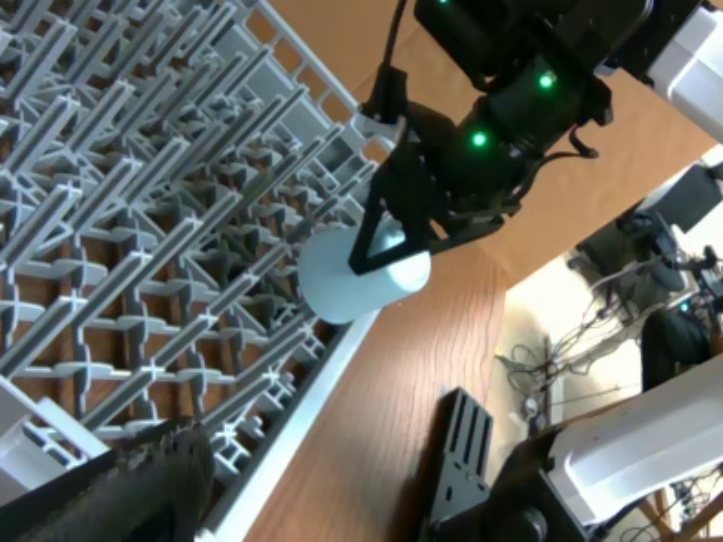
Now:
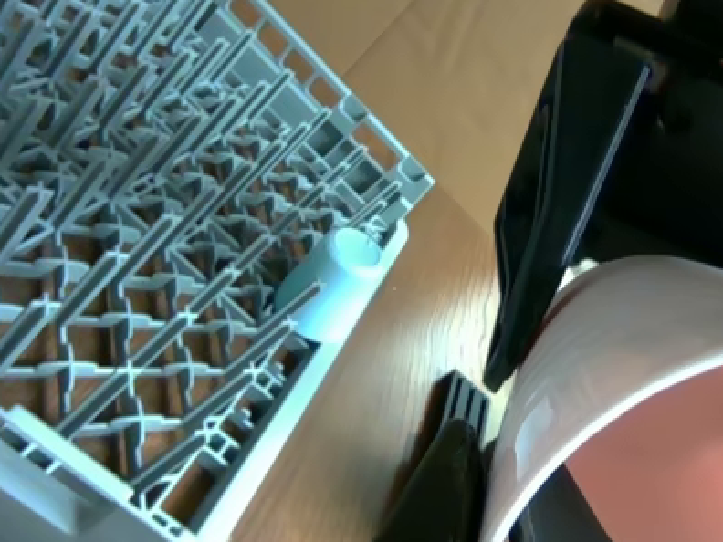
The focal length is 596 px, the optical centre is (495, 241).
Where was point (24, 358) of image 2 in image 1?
[42, 358]
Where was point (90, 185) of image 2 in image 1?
[110, 189]
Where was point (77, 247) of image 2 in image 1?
[95, 250]
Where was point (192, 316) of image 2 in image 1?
[212, 319]
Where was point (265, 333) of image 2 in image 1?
[279, 340]
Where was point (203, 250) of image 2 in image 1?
[216, 259]
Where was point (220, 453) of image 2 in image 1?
[231, 461]
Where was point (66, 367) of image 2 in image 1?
[83, 368]
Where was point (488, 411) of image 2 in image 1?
[491, 430]
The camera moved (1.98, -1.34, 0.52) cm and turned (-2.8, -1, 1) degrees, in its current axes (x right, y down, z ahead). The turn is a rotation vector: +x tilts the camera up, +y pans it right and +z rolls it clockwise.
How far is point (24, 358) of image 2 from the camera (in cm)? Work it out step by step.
Match in image 1: (42, 358)
Lens distortion: too large to triangulate
Depth by eye ≈ 35.8 cm
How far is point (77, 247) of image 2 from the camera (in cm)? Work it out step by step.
Match in image 1: (95, 250)
Lens distortion: small
Without the rotation = (95, 250) rotated by (2.8, 1, -1) degrees = (110, 228)
Shift in x = 110 - 77 = 33 px
Pixels from centre = 110 - 495 = -385 px
Depth = (focal length * move right - pixels from centre * move ahead) / shift = (596 * 1.98 - (-385) * 0.52) / 33 = (1180.08 - (-200.2)) / 33 = 1380.28 / 33 = 41.8 cm
